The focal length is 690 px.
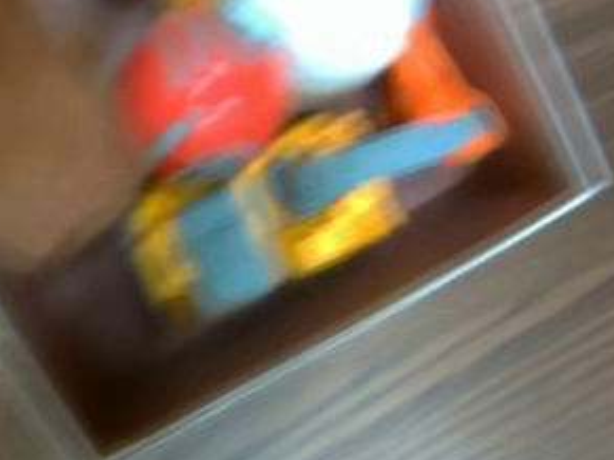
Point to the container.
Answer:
[357,328]

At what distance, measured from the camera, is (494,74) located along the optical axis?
251 mm

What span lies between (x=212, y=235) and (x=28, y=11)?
0.10 m

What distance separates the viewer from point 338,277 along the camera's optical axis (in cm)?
28.0

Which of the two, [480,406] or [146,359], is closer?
[146,359]

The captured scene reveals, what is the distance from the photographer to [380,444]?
335 mm

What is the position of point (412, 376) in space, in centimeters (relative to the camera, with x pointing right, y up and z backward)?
(4.8, -6.9, -33.4)

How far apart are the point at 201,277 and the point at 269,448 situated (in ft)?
0.41

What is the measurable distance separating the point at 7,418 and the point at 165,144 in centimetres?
16.8

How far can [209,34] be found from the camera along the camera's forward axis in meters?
0.22

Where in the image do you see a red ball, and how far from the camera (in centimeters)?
[209,91], 21.7 centimeters

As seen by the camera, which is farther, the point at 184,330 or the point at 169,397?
the point at 184,330

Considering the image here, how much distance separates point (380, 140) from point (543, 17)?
0.13 meters

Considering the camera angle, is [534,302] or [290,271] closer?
[290,271]

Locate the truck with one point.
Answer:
[283, 214]

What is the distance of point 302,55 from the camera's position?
242 mm

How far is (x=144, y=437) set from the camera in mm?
221

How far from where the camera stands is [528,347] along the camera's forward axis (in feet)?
1.12

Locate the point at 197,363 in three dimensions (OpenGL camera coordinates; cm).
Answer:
(-4.6, -5.6, -28.2)

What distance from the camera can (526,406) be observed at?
346mm
